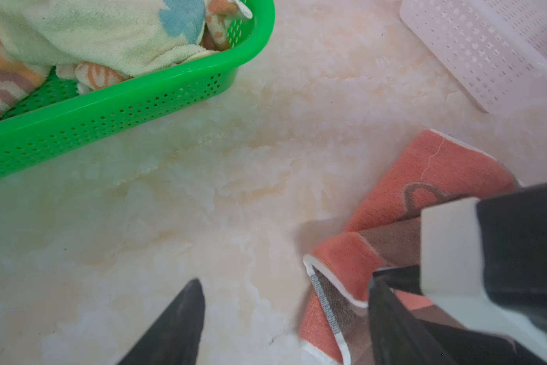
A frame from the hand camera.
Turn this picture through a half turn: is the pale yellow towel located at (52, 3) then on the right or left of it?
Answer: Right
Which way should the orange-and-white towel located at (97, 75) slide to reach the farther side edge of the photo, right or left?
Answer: Right
